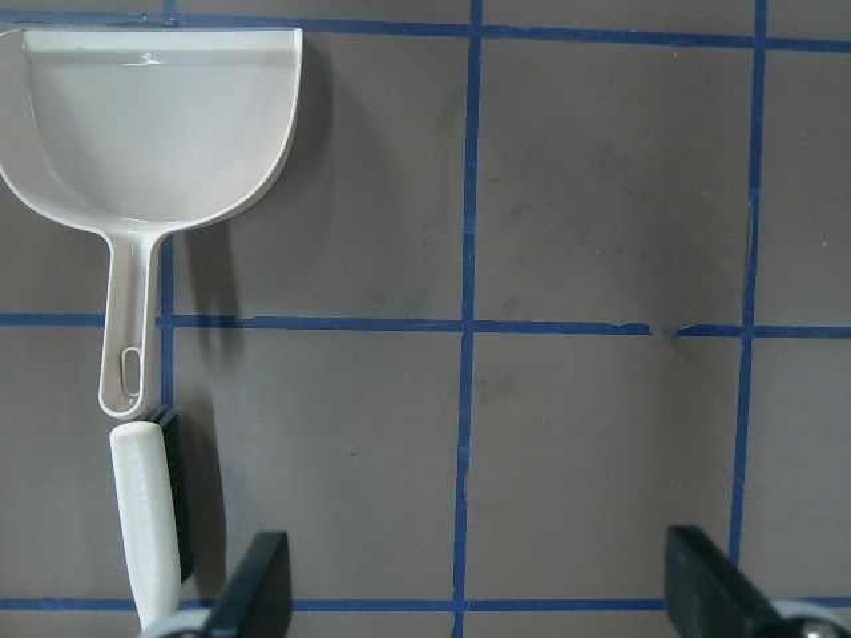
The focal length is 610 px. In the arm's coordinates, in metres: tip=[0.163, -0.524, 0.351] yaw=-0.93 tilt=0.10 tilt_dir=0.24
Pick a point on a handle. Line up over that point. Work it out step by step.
Handle: pixel (134, 265)
Where the gripper would land: (428, 388)
Offset right in the picture ≈ -0.212 m
Offset up in the picture ≈ 0.101 m
Picture right, in the arm's axes = (cos(yaw), sin(yaw)) = (cos(-0.93), sin(-0.93)) = (0.598, -0.802)
Picture up, in the arm's axes = (-sin(yaw), cos(yaw)) = (0.802, 0.598)
Move = offset right × picture right + offset up × picture up = -0.212 × (0.598, -0.802) + 0.101 × (0.802, 0.598) = (-0.046, 0.230) m
New position = tip + move = (0.163, -0.524) + (-0.046, 0.230) = (0.117, -0.294) m
Distance to move = √((-0.046)² + 0.230²) = 0.235 m
Lined up before the move (within 0.02 m)? 0.235 ≥ 0.02, so no
